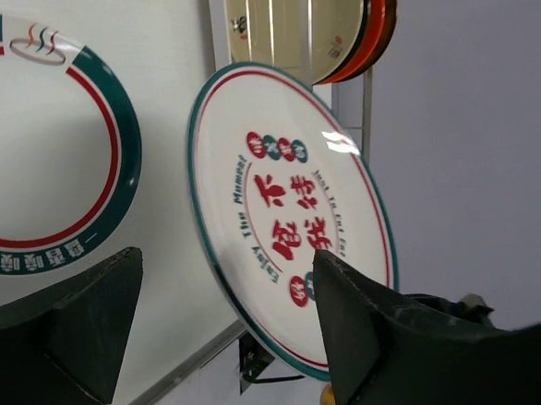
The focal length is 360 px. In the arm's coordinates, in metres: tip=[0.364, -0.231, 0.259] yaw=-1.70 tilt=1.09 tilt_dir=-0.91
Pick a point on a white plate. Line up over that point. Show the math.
White plate: pixel (45, 142)
Where the gripper would land: (4, 202)
Gap right in the image ≈ 0.036 m
Gap up in the image ≈ 0.046 m
Image right, in the arm's axes = (cos(yaw), sin(yaw)) = (cos(-1.70), sin(-1.70)) = (-0.129, -0.992)
Image up, in the arm's axes = (-sin(yaw), cos(yaw)) = (0.992, -0.129)
Move = gap right · image right + gap up · image up = 0.036 · (-0.129, -0.992) + 0.046 · (0.992, -0.129) = (0.041, -0.042) m
New position = tip + move = (0.364, -0.231) + (0.041, -0.042) = (0.405, -0.273) m
Length of the move = √(0.041² + (-0.042)²) = 0.059 m
Lined up before the move (within 0.02 m)? 0.059 ≥ 0.02, so no
